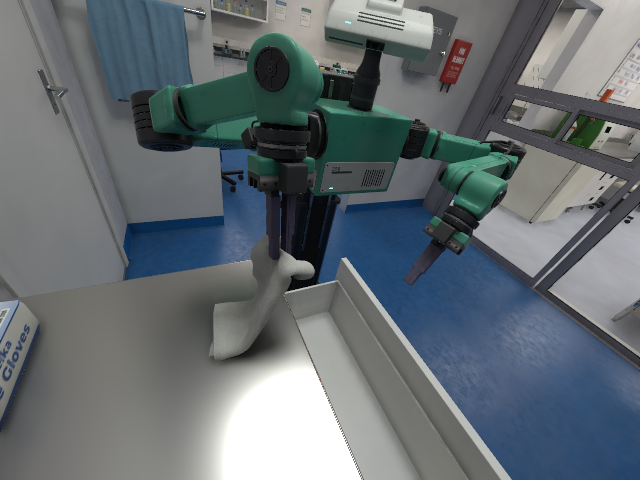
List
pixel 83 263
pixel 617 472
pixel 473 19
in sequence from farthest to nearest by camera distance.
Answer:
pixel 473 19, pixel 617 472, pixel 83 263

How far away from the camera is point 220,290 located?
51.7 cm

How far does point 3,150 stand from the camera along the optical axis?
684 mm

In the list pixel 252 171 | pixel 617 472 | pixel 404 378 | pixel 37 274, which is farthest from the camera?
pixel 617 472

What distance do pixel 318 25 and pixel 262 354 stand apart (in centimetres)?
707.5

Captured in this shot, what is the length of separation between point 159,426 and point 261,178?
348mm

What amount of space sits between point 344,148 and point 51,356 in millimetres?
654

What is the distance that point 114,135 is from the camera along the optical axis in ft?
4.822

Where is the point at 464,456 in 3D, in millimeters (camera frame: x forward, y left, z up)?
(439, -251, -376)

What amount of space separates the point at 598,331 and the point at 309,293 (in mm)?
2449

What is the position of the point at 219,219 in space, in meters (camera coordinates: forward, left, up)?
(2.084, 0.827, 0.169)

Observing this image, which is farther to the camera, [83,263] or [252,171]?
[83,263]

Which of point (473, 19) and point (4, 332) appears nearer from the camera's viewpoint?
point (4, 332)

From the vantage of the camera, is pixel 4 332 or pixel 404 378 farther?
pixel 404 378

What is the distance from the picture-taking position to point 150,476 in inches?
11.58

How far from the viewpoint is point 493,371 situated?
58.99 inches

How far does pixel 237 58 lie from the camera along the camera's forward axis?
475.5cm

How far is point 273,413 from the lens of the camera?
0.365m

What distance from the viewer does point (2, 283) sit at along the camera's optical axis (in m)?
0.602

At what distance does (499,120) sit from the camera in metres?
2.244

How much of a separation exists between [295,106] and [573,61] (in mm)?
4067

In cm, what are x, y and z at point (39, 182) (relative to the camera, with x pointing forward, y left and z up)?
(82.7, 91.6, 18.8)

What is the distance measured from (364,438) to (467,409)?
1.061 m
